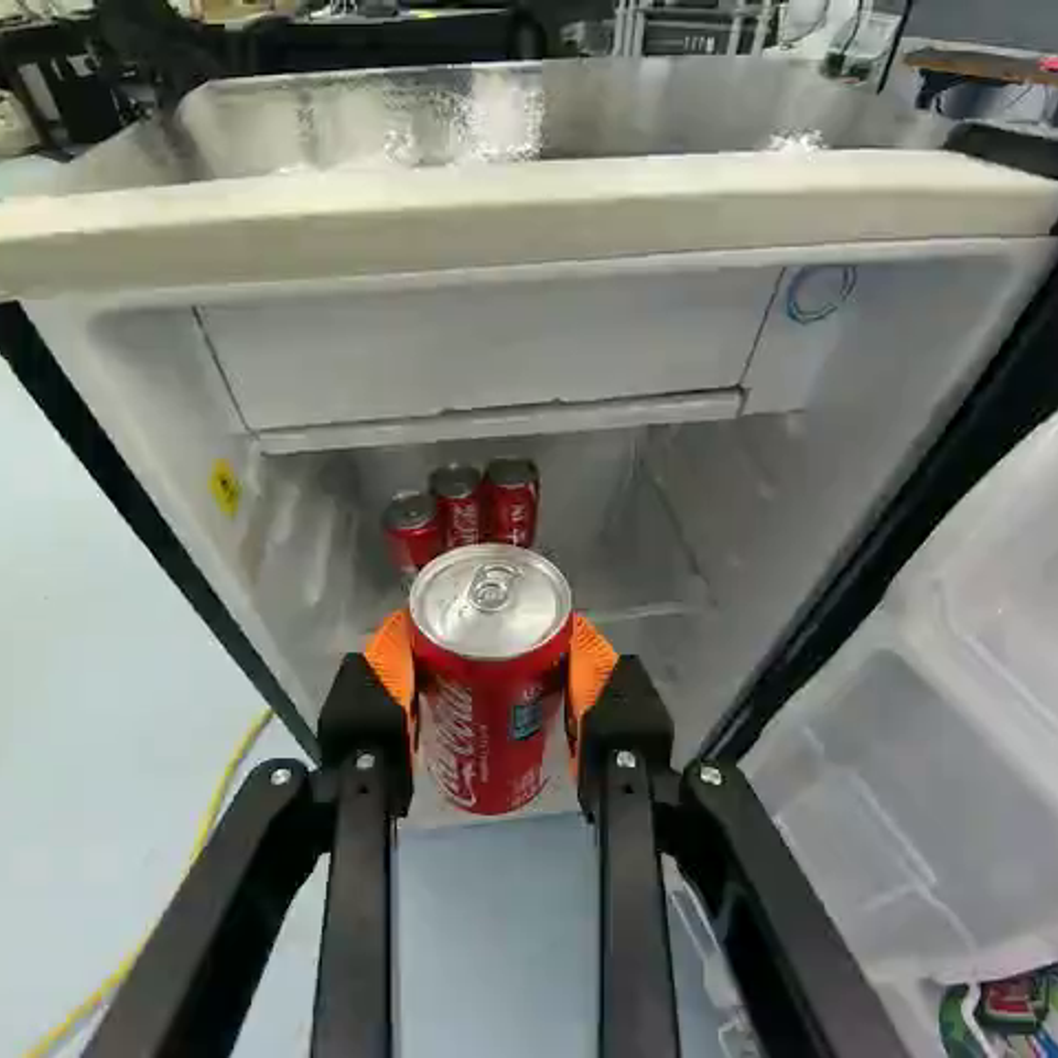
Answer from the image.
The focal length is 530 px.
Please compute the straight-line distance between the fridge at <497, 221> and the upright red can at <492, 708>.
[A] 170 millimeters [B] 89 millimeters [C] 25 millimeters [D] 47 millimeters
Answer: [A] 170 millimeters
Grasp planning: width of the upright red can at <492, 708>?
[A] 42 millimeters [B] 90 millimeters [C] 193 millimeters
Answer: [A] 42 millimeters
Please report the distance between the lens and the fridge at <497, 221>.
[A] 1570 millimeters [B] 385 millimeters [C] 190 millimeters [D] 777 millimeters
Answer: [C] 190 millimeters
